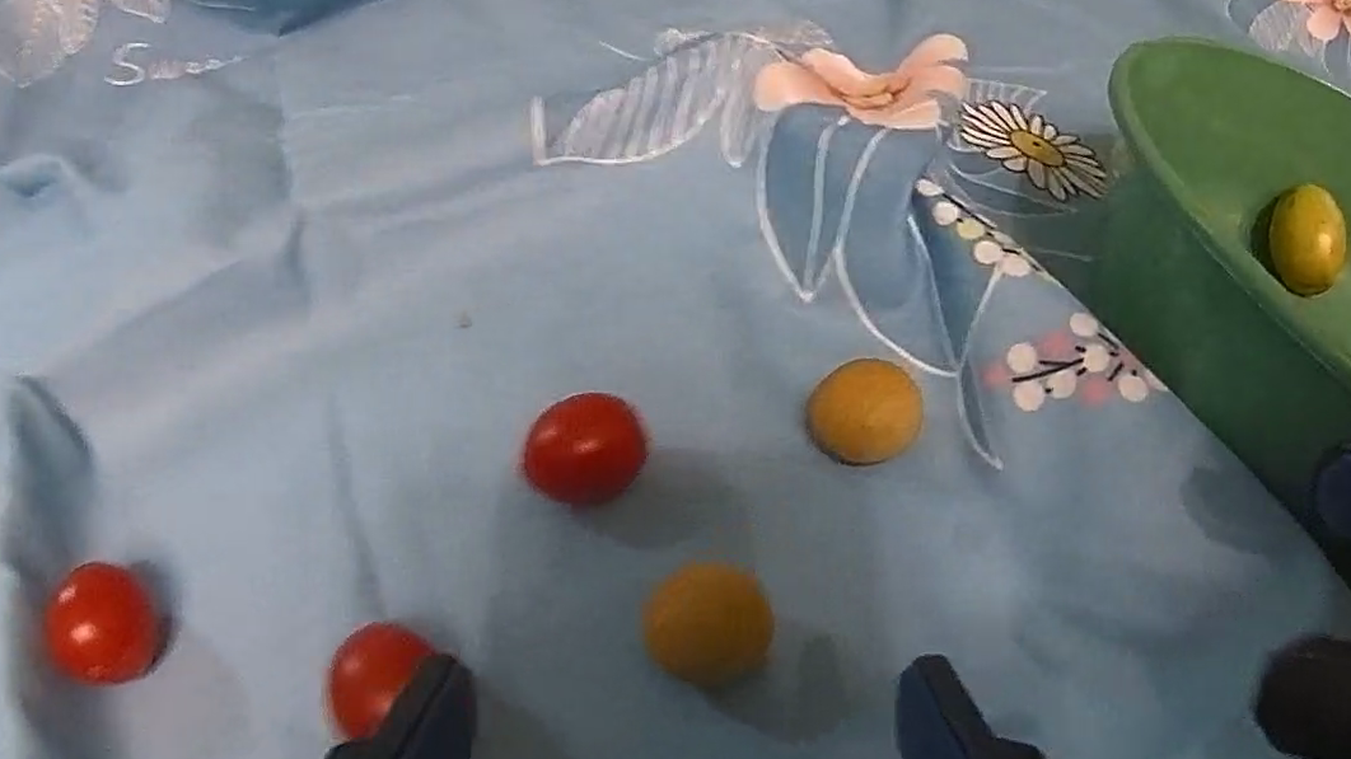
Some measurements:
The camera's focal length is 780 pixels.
Prompt: which one closer to camera, the green bowl or the blue floral cloth?
Response: The green bowl.

Prompt: Determine whether the small orange ball-shaped fruit at x=706, y=623 is narrower than 5 centimeters.
Response: Yep.

Prompt: Depth estimate for the small orange ball-shaped fruit at x=706, y=623, please. (Unit: centimetres)
Response: 15 centimeters.

